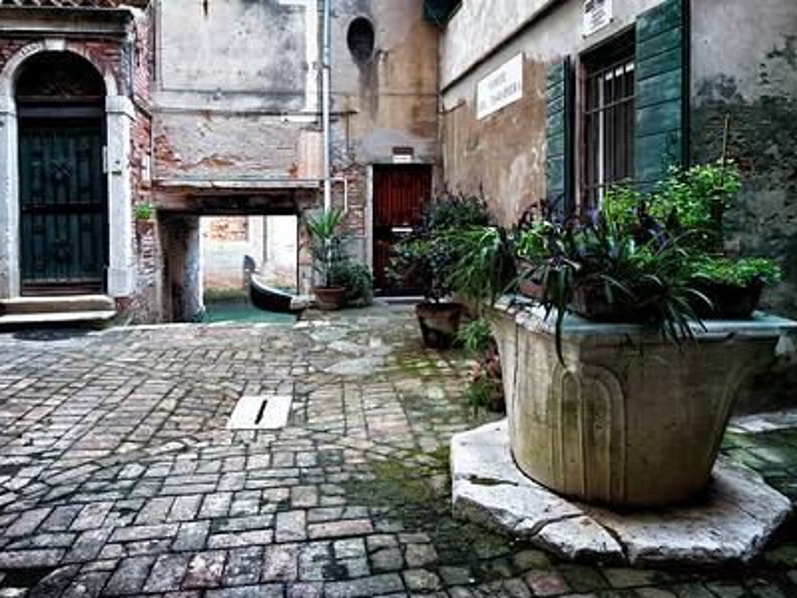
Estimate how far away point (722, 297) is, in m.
2.834
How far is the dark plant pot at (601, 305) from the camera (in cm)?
266.4
